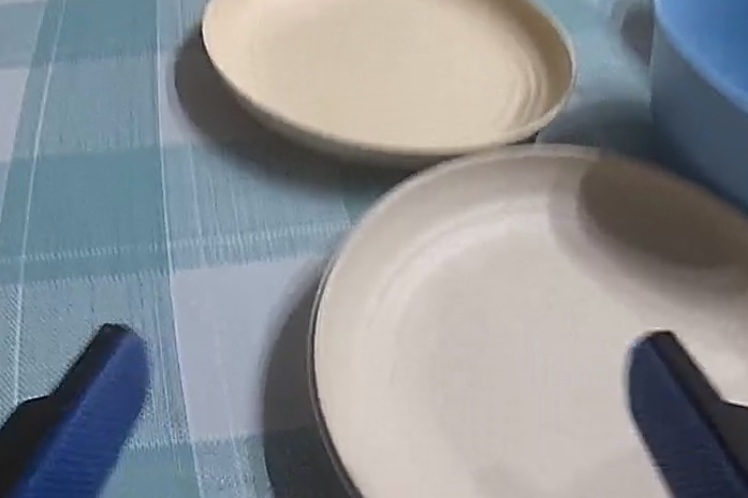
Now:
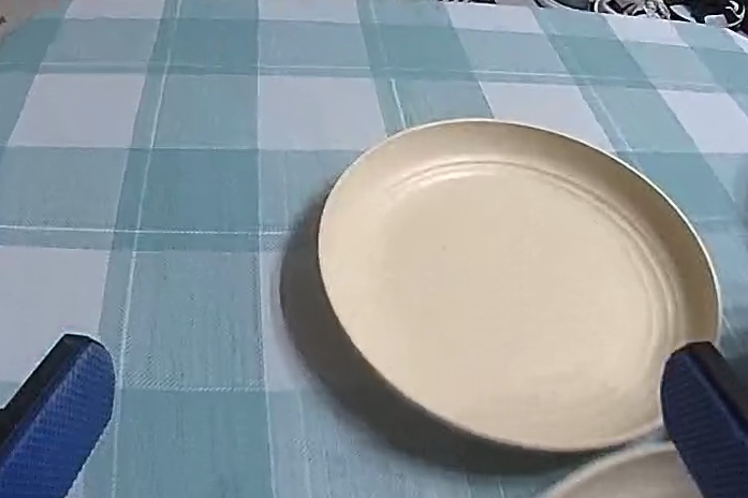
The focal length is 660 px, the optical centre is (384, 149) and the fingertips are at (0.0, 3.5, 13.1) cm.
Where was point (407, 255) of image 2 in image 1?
[285, 36]
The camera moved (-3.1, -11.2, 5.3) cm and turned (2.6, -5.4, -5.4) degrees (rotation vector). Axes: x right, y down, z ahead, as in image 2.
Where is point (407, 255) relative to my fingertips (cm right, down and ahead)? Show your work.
Same point in image 1: (285, 36)
Lens distortion: small
With the camera's turn undone = (285, 36) rotated by (-2.6, 5.4, 5.4) degrees = (358, 62)
Disparity in y = 62 - 255 = -193 px
Pixels from centre = 62 - 149 = -87 px
Depth = (focal length · move down - pixels from centre · move ahead) / disparity = (660 · (-11.2) - (-87) · 5.3) / (-193) = (-7392 - (-461.1)) / (-193) = -6930.9 / (-193) = 35.9 cm
Right of the camera = (x - centre x) · depth / focal length = (407 - 384) · 35.9 / 660 = 1.3 cm
Down from the camera = (y - centre y) · depth / focal length = (255 - 149) · 35.9 / 660 = 5.8 cm
From the fingertips = (right, down, depth) - fingertips = (1.3, 5.8, 35.9) - (0.0, 3.5, 13.1) = (1.3, 2.3, 22.8) cm
Between the fingers? no
